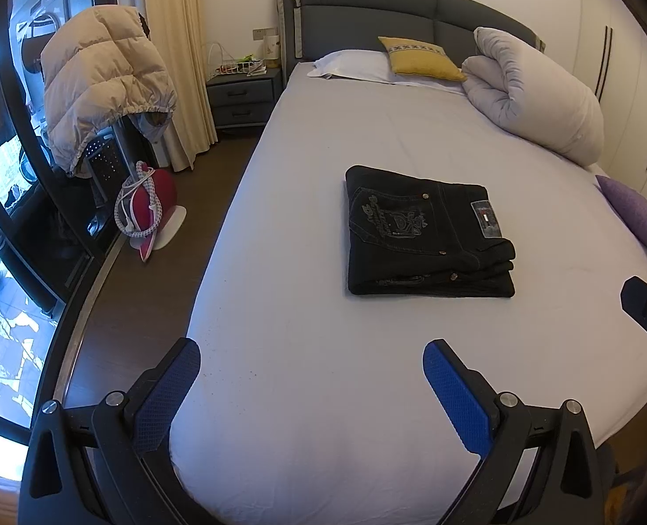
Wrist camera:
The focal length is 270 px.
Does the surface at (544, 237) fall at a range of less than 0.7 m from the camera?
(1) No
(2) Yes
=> 2
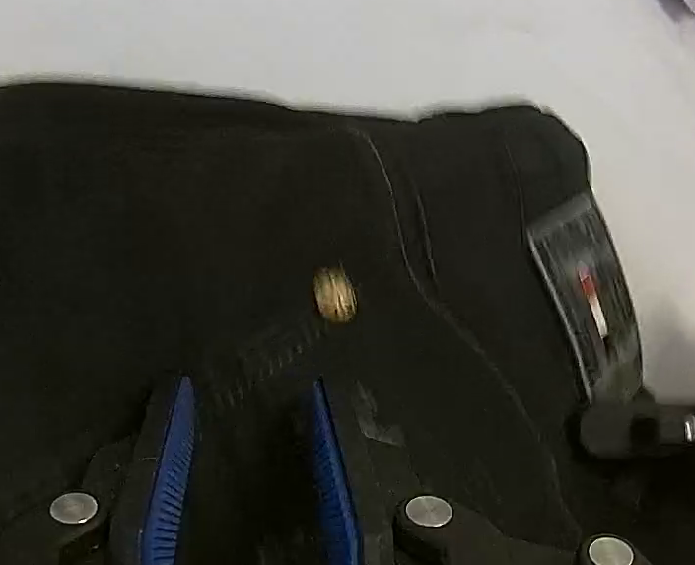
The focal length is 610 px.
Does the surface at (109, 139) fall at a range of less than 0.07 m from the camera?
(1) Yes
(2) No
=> 2
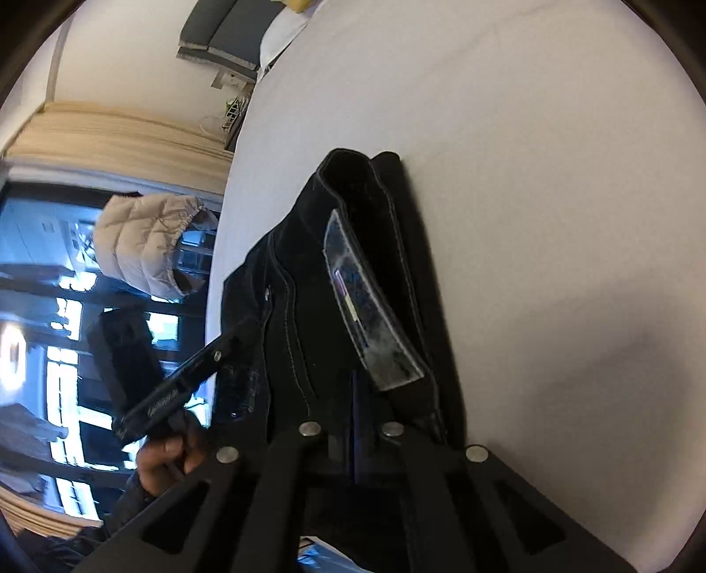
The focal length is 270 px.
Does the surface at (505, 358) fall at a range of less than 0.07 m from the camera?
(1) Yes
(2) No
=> 2
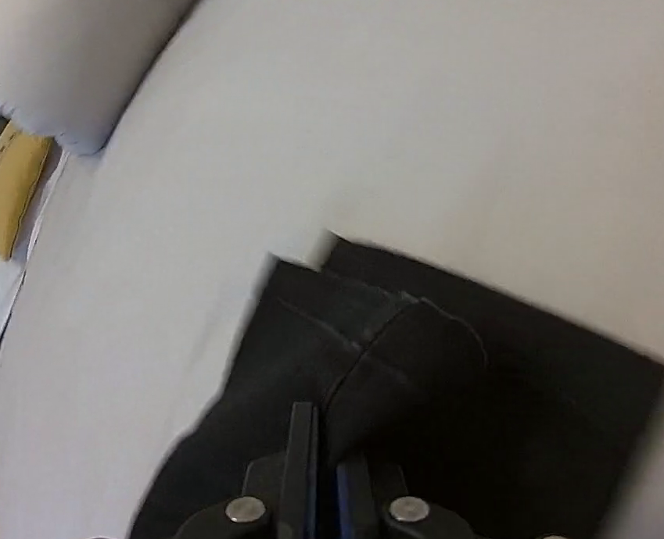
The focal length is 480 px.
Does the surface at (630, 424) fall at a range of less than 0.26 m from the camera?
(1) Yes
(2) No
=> 1
